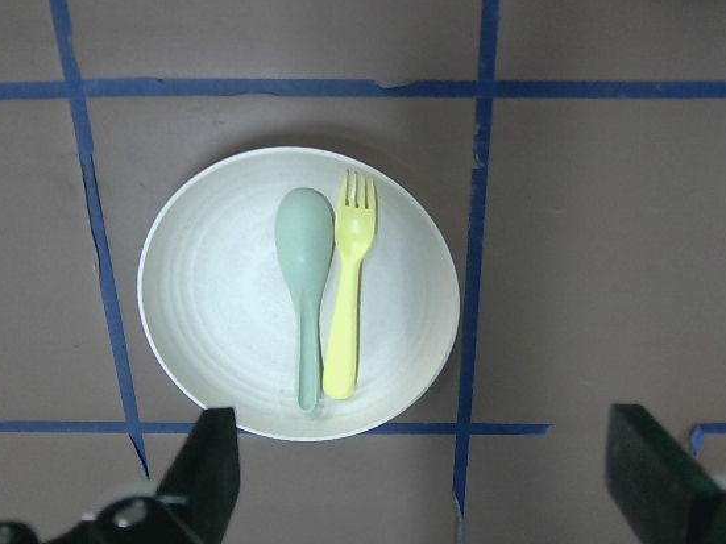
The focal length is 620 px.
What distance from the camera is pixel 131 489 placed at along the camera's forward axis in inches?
18.65

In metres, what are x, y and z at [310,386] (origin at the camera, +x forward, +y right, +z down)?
(0.419, -0.036, 0.078)

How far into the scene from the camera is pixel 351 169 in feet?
1.214

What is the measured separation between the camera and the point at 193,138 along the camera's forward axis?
0.372 meters

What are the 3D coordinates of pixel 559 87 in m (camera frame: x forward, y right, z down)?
(0.354, 0.114, -0.107)

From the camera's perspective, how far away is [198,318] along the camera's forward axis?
0.408 metres

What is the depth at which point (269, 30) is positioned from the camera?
0.347 m

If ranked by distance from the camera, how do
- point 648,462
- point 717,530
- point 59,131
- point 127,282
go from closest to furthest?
point 717,530 < point 648,462 < point 59,131 < point 127,282

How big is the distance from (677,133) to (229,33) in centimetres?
26.8

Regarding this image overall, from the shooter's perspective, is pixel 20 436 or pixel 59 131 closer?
pixel 59 131

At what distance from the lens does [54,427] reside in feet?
1.489

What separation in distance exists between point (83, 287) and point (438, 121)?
0.254m

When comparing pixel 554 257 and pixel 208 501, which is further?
pixel 554 257

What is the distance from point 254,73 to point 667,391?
0.350m

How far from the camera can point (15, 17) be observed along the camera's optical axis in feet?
1.138

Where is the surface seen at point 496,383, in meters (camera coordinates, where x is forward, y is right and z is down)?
(0.433, 0.094, 0.079)

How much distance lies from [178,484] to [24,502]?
18.00 inches

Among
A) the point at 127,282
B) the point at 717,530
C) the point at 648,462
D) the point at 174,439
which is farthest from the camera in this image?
the point at 174,439

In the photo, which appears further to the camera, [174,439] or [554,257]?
[174,439]

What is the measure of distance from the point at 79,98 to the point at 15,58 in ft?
0.131

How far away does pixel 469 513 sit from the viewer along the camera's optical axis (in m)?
0.477

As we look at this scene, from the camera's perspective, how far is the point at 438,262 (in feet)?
1.288

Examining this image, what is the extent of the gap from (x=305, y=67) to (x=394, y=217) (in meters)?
0.104
